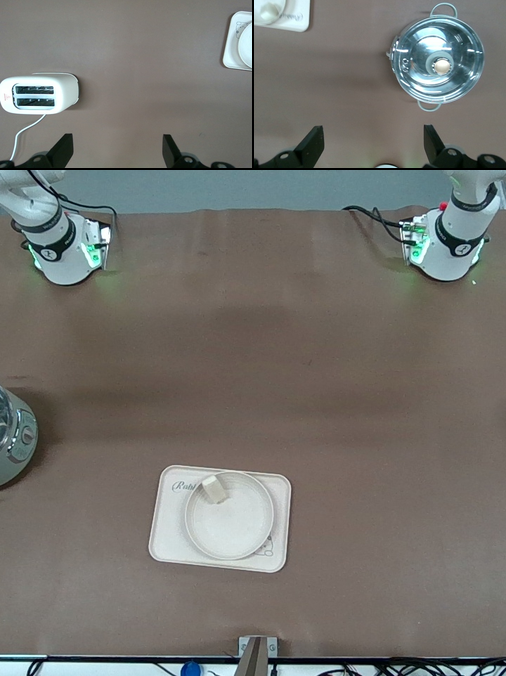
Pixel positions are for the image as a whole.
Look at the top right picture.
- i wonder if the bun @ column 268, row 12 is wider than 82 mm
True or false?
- false
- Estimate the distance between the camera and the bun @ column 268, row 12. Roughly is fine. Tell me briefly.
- Looks like 557 mm.
